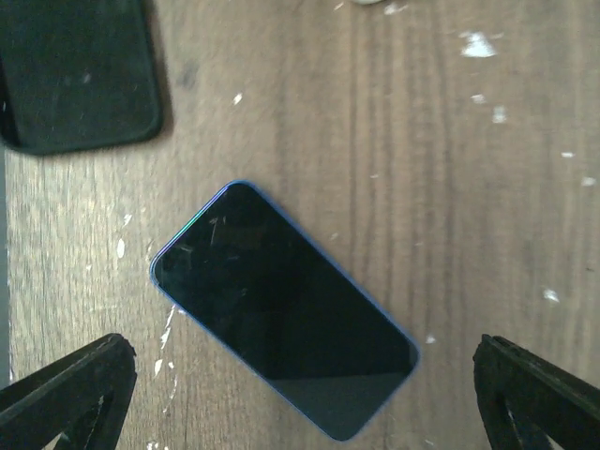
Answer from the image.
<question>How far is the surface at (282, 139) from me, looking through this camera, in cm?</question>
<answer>19.9 cm</answer>
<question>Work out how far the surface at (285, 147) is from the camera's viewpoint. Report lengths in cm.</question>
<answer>20.0 cm</answer>
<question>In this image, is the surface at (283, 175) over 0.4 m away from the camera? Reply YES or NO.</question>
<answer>NO</answer>
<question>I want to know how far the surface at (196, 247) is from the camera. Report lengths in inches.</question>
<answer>7.3 in</answer>
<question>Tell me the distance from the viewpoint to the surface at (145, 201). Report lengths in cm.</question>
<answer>18.9 cm</answer>
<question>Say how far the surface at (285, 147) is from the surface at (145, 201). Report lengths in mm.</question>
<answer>79 mm</answer>
